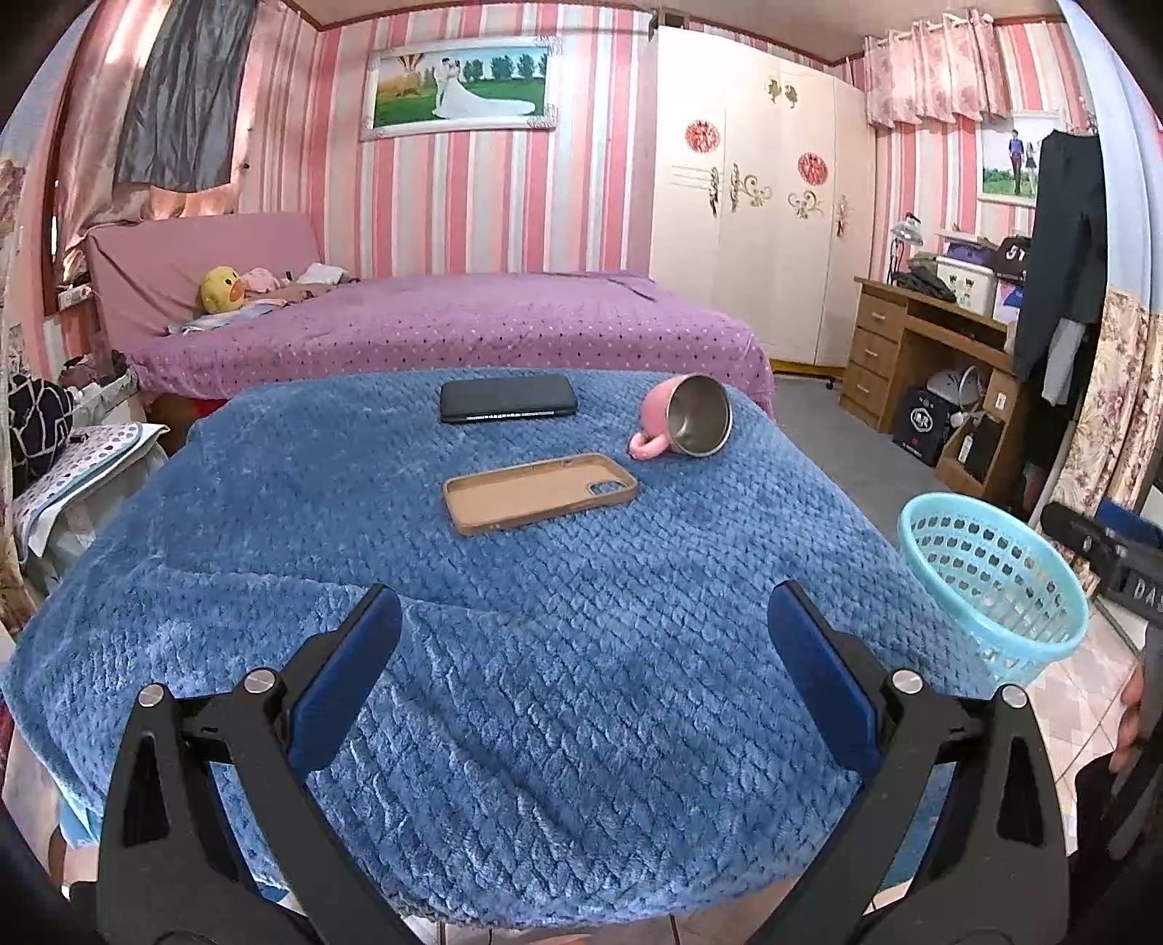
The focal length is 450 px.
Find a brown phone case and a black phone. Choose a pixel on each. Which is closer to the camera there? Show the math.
Brown phone case: at (510, 496), depth ≈ 35.2 cm
Black phone: at (530, 395), depth ≈ 50.4 cm
Depths: 35.2 < 50.4
Answer: brown phone case
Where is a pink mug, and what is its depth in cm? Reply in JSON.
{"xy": [684, 415], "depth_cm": 45.9}
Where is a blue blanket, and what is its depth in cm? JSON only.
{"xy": [583, 733], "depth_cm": 18.0}
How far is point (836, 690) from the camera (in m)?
0.068
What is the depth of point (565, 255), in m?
2.793
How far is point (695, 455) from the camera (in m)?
0.412
